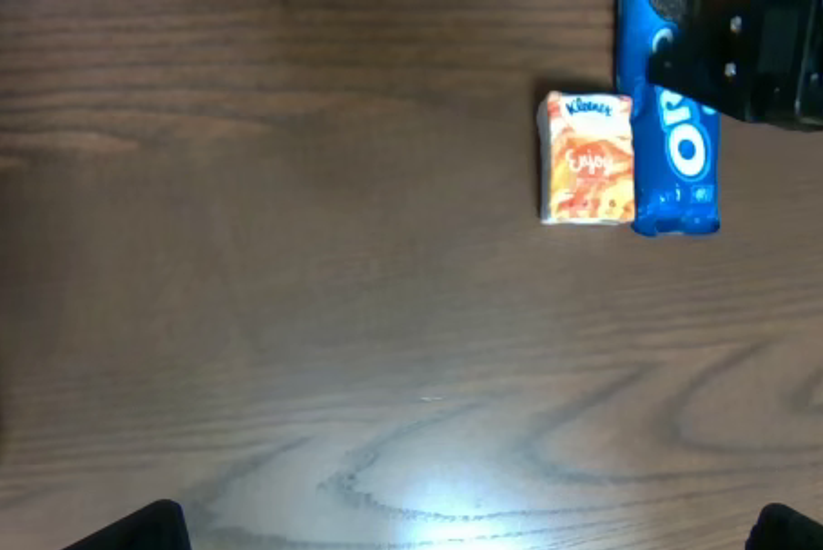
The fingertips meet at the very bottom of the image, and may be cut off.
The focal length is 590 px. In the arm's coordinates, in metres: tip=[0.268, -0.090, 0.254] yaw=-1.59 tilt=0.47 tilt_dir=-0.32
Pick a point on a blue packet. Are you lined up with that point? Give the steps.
Blue packet: at (675, 124)
Where the gripper would land: (396, 377)
Gap right in the image ≈ 0.158 m
Gap up in the image ≈ 0.150 m
Image right, in the arm's axes = (cos(yaw), sin(yaw)) = (cos(-1.59), sin(-1.59)) = (-0.019, -1.000)
Image up, in the arm's axes = (-sin(yaw), cos(yaw)) = (1.000, -0.019)
Move = gap right · image right + gap up · image up = 0.158 · (-0.019, -1.000) + 0.150 · (1.000, -0.019) = (0.147, -0.161) m
New position = tip + move = (0.268, -0.090) + (0.147, -0.161) = (0.415, -0.251) m
Length of the move = √(0.147² + (-0.161)²) = 0.218 m
Lined up (within 0.02 m)? 0.218 ≥ 0.02, so no
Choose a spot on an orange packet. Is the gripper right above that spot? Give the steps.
Orange packet: at (582, 120)
Where the gripper would land: (396, 377)
Gap right in the image ≈ 0.103 m
Gap up in the image ≈ 0.150 m
Image right, in the arm's axes = (cos(yaw), sin(yaw)) = (cos(-1.59), sin(-1.59)) = (-0.019, -1.000)
Image up, in the arm's axes = (-sin(yaw), cos(yaw)) = (1.000, -0.019)
Move = gap right · image right + gap up · image up = 0.103 · (-0.019, -1.000) + 0.150 · (1.000, -0.019) = (0.148, -0.106) m
New position = tip + move = (0.268, -0.090) + (0.148, -0.106) = (0.416, -0.196) m
Length of the move = √(0.148² + (-0.106)²) = 0.182 m
Lined up (within 0.02 m)? 0.182 ≥ 0.02, so no
